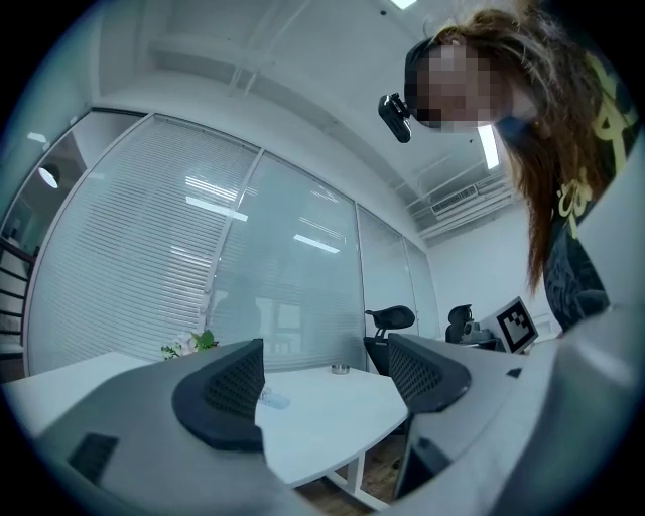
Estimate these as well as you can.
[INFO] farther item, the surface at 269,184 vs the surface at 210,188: the surface at 269,184
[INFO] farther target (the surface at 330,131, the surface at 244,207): the surface at 330,131
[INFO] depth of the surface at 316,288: 0.997 m
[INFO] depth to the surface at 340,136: 1.938 m
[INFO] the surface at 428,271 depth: 2.655 m
